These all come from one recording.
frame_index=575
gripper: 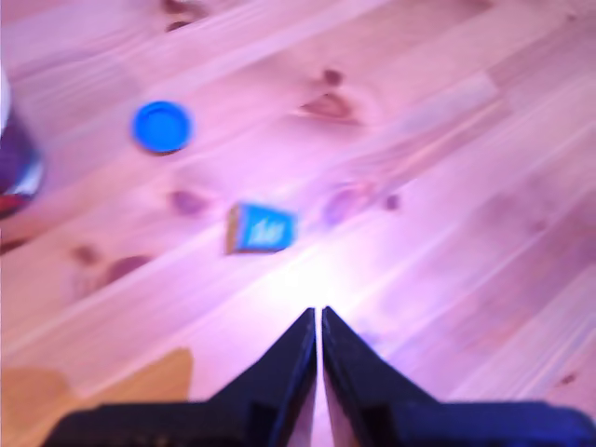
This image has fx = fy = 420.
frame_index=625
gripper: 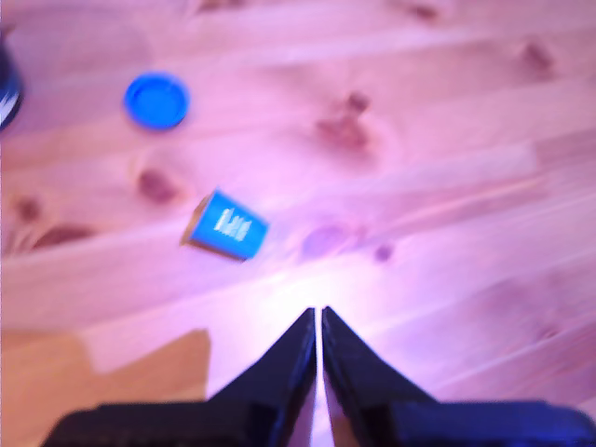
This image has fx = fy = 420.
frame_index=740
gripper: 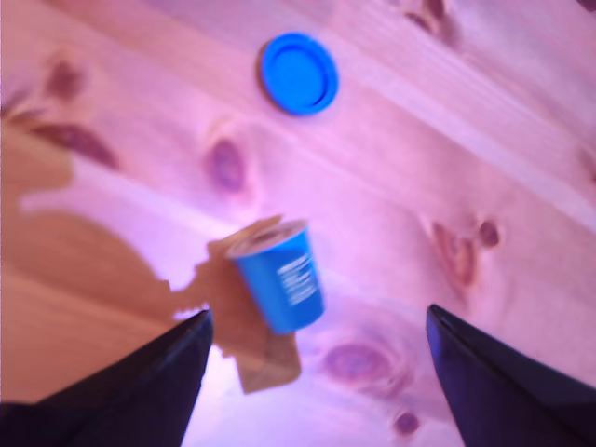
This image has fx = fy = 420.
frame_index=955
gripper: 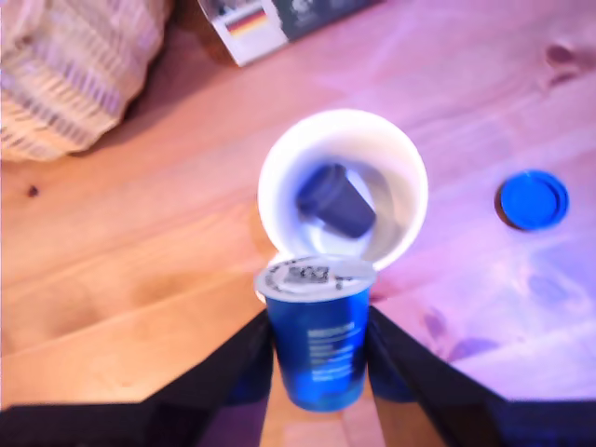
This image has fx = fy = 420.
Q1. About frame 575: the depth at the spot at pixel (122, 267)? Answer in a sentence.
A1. It's about 0.260 m away.

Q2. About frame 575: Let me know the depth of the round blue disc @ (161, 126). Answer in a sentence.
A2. The depth is 0.286 m.

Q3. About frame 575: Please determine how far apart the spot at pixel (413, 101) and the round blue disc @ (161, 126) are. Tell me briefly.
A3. 0.199 m

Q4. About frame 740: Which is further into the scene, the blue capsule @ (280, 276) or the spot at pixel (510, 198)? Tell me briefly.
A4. the spot at pixel (510, 198)

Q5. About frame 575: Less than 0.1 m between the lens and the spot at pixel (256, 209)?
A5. Nope

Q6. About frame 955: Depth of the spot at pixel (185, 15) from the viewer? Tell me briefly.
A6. Estimated at 0.333 m.

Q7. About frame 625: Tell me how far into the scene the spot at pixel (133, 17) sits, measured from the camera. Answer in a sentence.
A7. I'd estimate 0.278 m.

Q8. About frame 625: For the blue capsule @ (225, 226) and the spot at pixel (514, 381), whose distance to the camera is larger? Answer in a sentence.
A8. The spot at pixel (514, 381) is further.

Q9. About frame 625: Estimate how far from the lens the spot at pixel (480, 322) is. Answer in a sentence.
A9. It's roughly 0.282 m from the lens.

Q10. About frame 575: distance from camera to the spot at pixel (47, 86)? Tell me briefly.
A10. Roughly 0.275 m.

